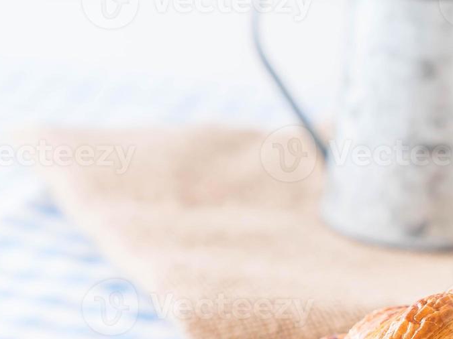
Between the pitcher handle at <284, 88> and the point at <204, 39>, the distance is 29 cm.
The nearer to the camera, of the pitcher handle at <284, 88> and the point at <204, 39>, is the pitcher handle at <284, 88>.
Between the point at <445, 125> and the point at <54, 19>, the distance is 39 cm.
